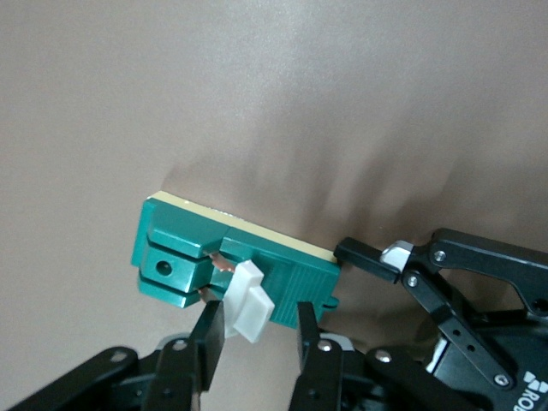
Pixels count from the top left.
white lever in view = 1
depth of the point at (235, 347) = 233 millimeters
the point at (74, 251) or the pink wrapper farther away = pink wrapper not visible
